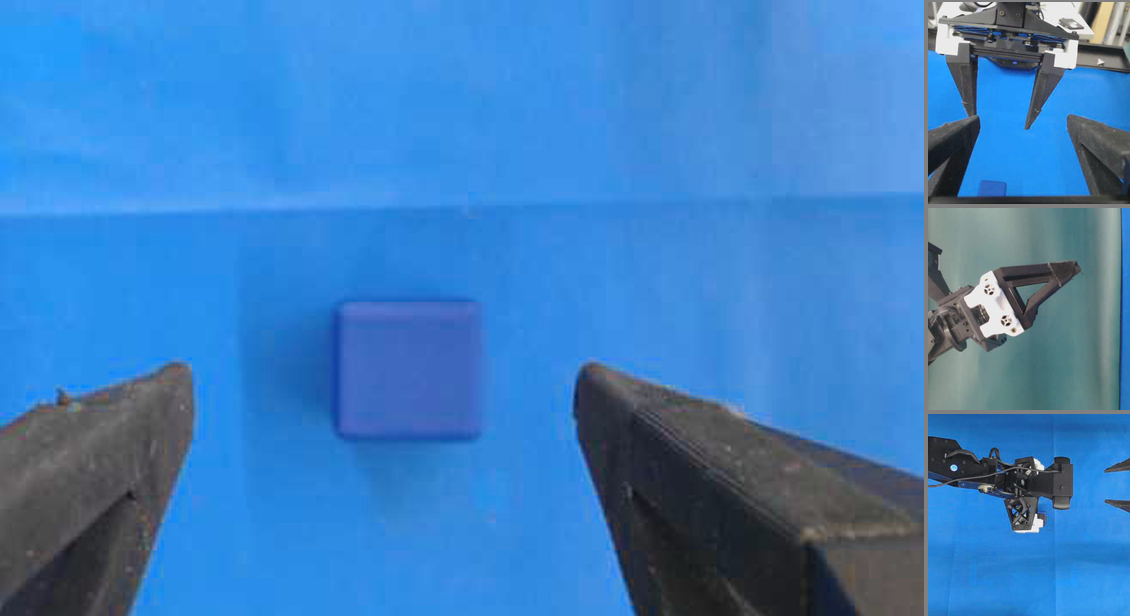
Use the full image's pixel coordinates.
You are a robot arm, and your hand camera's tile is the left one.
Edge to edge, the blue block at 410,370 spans 4 centimetres.
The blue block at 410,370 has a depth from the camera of 30 centimetres.
